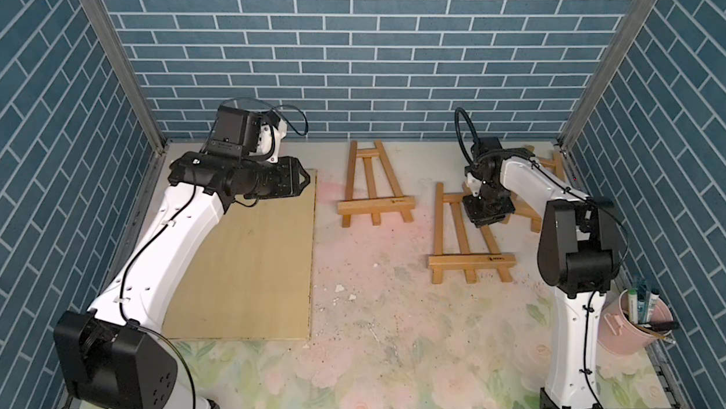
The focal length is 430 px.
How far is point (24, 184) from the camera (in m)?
0.749
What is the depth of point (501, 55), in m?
1.053
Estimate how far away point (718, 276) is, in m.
0.763
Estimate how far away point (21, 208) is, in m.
0.734
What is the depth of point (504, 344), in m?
0.876
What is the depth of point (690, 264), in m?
0.826
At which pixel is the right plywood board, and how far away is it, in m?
(251, 278), 0.940 m
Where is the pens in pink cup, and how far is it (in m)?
(642, 300), 0.824 m
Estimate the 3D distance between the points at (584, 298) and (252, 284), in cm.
63.6
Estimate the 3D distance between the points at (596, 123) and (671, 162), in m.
0.294
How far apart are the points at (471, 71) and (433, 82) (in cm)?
9.9
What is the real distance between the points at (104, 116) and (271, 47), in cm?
42.2
